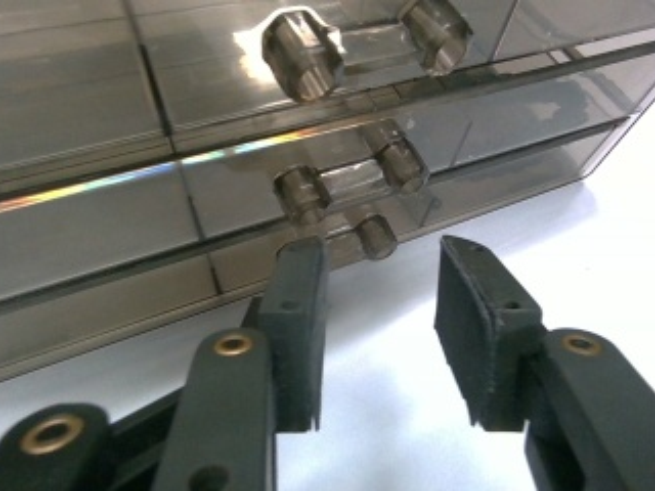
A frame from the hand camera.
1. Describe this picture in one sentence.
A dark two-fingered gripper is held open near a see-through plastic unit that looks like stacked drawers with clear handles, on a white surface.
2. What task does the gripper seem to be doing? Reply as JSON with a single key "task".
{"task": "reaching toward a handle on a clear plastic drawer unit, perhaps to open or close a drawer"}
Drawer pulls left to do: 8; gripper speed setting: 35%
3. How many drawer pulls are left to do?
There are 8 drawer pulls left to do.
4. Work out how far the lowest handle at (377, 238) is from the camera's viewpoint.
Roughly 133 mm.
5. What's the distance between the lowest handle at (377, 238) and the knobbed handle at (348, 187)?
Roughly 34 mm.
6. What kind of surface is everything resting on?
It rests on a plain, smooth white surface.
